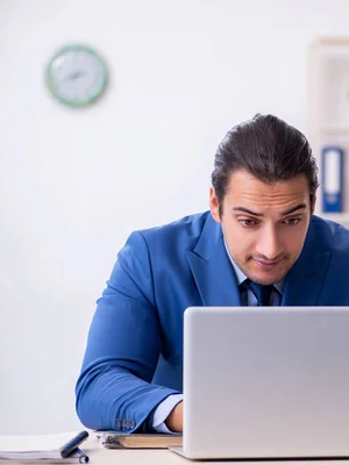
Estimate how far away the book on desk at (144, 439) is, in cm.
414.1
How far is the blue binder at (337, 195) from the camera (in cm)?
747.5
